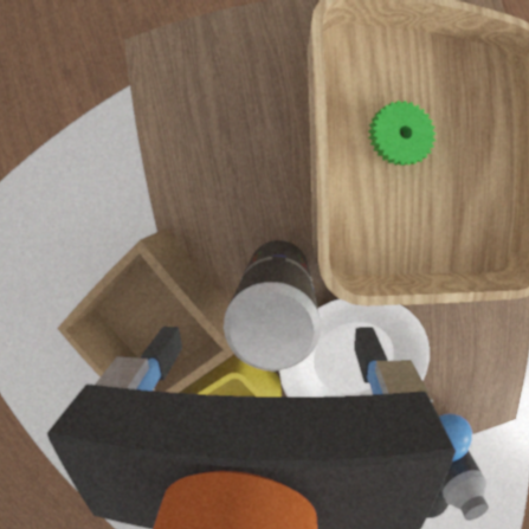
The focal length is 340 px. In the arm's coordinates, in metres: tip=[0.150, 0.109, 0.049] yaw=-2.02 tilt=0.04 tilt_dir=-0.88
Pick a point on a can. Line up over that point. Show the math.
Can: at (273, 309)
Spot straight below the gripper: (267, 330)
Gap right in the picture ≈ 0.003 m
Gap up in the picture ≈ 0.012 m
Picture right, in the arm's axes = (cos(yaw), sin(yaw)) = (cos(-2.02), sin(-2.02)) = (-0.434, -0.901)
Picture up, in the arm's axes = (-sin(yaw), cos(yaw)) = (0.901, -0.434)
Move = gap right · picture right + gap up · picture up = 0.003 · (-0.434, -0.901) + 0.012 · (0.901, -0.434) = (0.010, -0.008) m
Target = tip + move = (0.150, 0.109) + (0.010, -0.008) = (0.160, 0.101) m
Distance to move = √(0.010² + (-0.008)²) = 0.013 m
Already lined up (within 0.02 m)? 0.013 < 0.02, so yes
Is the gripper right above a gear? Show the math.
Gear: at (411, 129)
Spot straight below the gripper: (267, 330)
Gap right in the picture ≈ 0.112 m
Gap up in the picture ≈ 0.122 m
Picture right, in the arm's axes = (cos(yaw), sin(yaw)) = (cos(-2.02), sin(-2.02)) = (-0.434, -0.901)
Picture up, in the arm's axes = (-sin(yaw), cos(yaw)) = (0.901, -0.434)
Move = gap right · picture right + gap up · picture up = 0.112 · (-0.434, -0.901) + 0.122 · (0.901, -0.434) = (0.061, -0.154) m
Target = tip + move = (0.150, 0.109) + (0.061, -0.154) = (0.211, -0.045) m
Distance to move = √(0.061² + (-0.154)²) = 0.166 m
Lined up (within 0.02 m)? 0.166 ≥ 0.02, so no
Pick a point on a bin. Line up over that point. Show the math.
Bin: at (152, 310)
Spot straight below the gripper: (267, 330)
Gap right in the picture ≈ -0.123 m
Gap up in the picture ≈ -0.042 m (measured parallel to the ground, though from here the point appears above the landing spot)
Picture right, in the arm's axes = (cos(yaw), sin(yaw)) = (cos(-2.02), sin(-2.02)) = (-0.434, -0.901)
Picture up, in the arm's axes = (-sin(yaw), cos(yaw)) = (0.901, -0.434)
Move = gap right · picture right + gap up · picture up = -0.123 · (-0.434, -0.901) + (-0.042) · (0.901, -0.434) = (0.016, 0.129) m
Target = tip + move = (0.150, 0.109) + (0.016, 0.129) = (0.166, 0.238) m
Distance to move = √(0.016² + 0.129²) = 0.130 m
Already lined up (within 0.02 m)? 0.130 ≥ 0.02, so no
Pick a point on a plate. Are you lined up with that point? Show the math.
Plate: at (339, 355)
Spot straight below the gripper: (267, 330)
Gap right in the picture ≈ 0.059 m
Gap up in the picture ≈ -0.090 m
Picture right, in the arm's axes = (cos(yaw), sin(yaw)) = (cos(-2.02), sin(-2.02)) = (-0.434, -0.901)
Picture up, in the arm's axes = (-sin(yaw), cos(yaw)) = (0.901, -0.434)
Move = gap right · picture right + gap up · picture up = 0.059 · (-0.434, -0.901) + (-0.090) · (0.901, -0.434) = (-0.107, -0.014) m
Target = tip + move = (0.150, 0.109) + (-0.107, -0.014) = (0.043, 0.095) m
Distance to move = √((-0.107)² + (-0.014)²) = 0.108 m
Lined up (within 0.02 m)? 0.108 ≥ 0.02, so no
